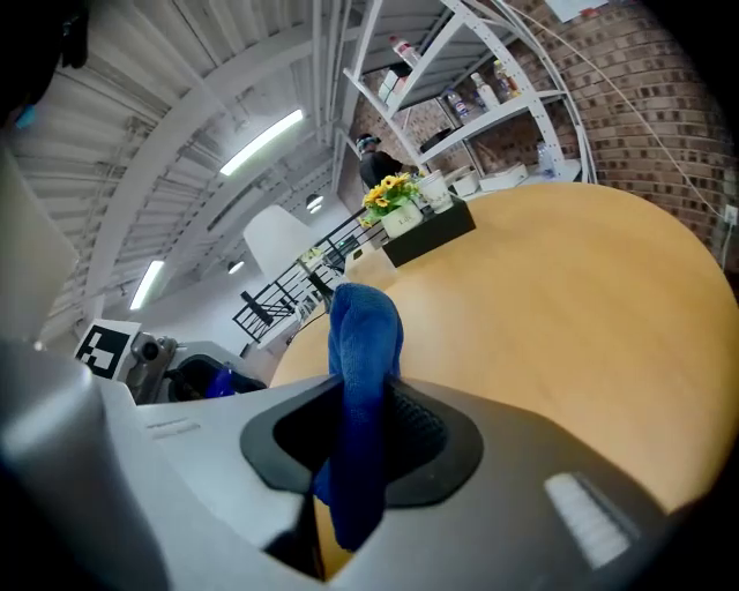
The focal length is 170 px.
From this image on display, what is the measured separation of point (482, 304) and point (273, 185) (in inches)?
176.29

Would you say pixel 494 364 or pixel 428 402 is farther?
pixel 494 364

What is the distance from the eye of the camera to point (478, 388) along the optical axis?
146 mm

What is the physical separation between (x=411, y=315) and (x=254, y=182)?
394.6 centimetres

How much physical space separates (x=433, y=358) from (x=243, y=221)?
487.4 centimetres

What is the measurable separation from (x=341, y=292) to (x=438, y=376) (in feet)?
0.53

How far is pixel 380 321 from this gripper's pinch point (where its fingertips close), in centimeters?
3.7

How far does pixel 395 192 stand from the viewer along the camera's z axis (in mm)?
452

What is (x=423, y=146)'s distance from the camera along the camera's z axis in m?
0.98

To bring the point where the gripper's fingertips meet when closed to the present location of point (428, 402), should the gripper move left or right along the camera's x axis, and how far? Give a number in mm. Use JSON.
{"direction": "right", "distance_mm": 34}

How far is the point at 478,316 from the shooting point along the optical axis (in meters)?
0.21

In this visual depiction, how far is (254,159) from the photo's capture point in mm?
2183

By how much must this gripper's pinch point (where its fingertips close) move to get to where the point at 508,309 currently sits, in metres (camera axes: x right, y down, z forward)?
(0.189, -0.027, 0.080)

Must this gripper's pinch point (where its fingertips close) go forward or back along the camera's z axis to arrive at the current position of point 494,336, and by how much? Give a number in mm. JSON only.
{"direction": "forward", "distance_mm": 69}

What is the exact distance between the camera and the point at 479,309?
219 millimetres

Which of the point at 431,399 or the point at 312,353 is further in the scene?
the point at 312,353

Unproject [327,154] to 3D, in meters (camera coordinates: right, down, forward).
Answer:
(-0.914, -3.215, 3.474)

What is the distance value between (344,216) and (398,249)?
14.712 feet

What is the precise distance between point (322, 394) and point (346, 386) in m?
0.02

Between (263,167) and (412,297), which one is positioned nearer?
(412,297)

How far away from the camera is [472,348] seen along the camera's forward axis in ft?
0.61

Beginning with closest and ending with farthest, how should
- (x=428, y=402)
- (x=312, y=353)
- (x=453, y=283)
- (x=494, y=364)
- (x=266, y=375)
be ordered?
(x=428, y=402) < (x=494, y=364) < (x=453, y=283) < (x=312, y=353) < (x=266, y=375)

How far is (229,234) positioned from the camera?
3.60 meters

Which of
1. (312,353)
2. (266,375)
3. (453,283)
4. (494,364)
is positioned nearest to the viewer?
(494,364)

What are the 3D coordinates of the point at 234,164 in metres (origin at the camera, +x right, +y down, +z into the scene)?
(-1.531, -1.467, 1.488)

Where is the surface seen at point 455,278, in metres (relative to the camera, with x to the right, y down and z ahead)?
(0.167, -0.021, 0.306)

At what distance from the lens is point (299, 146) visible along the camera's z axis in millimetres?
2603
